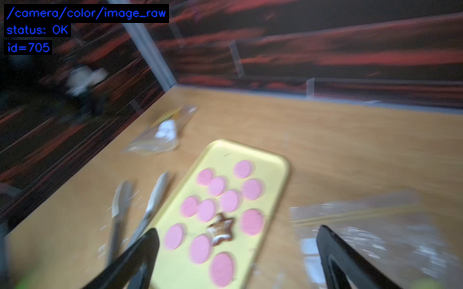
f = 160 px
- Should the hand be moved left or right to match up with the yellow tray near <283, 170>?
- Going by the photo, right.
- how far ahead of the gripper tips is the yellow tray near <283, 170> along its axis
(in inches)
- I'd say 8.5 in.
